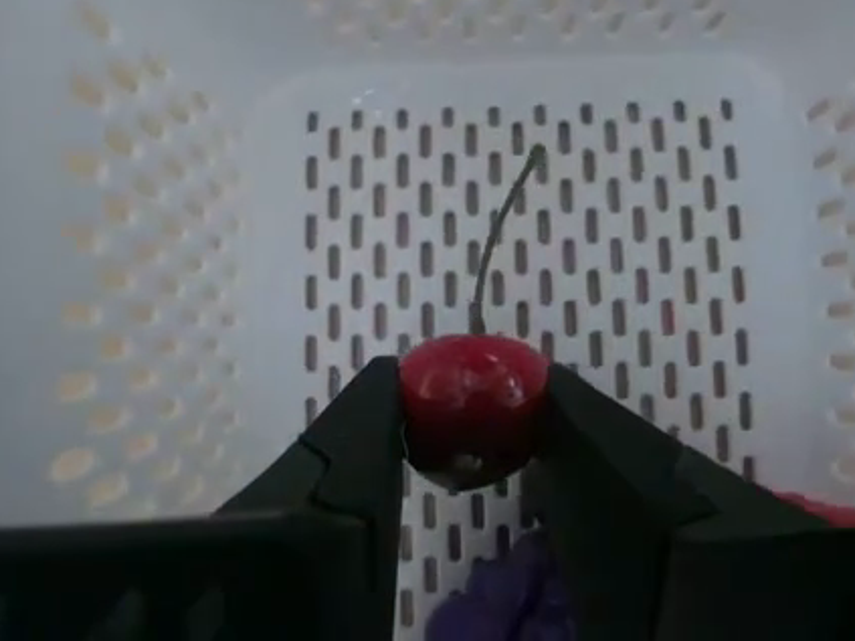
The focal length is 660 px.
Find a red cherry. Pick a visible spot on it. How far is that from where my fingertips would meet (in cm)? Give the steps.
Where the fingertips would meet: at (482, 397), depth ≈ 11.0 cm
Red cherry: at (473, 399), depth ≈ 8.9 cm
Ahead = object depth - fingertip depth = 8.9 - 11.0 = -2.1 cm
Right of the fingertips ≈ -0.3 cm
Down from the fingertips ≈ -0.3 cm
Distance = √(ahead² + right² + down²) = √((-2.1)² + (-0.3)² + (-0.3)²) = 2.1 cm
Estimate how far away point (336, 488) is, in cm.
6.5
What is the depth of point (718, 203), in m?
0.153
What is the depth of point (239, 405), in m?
0.145
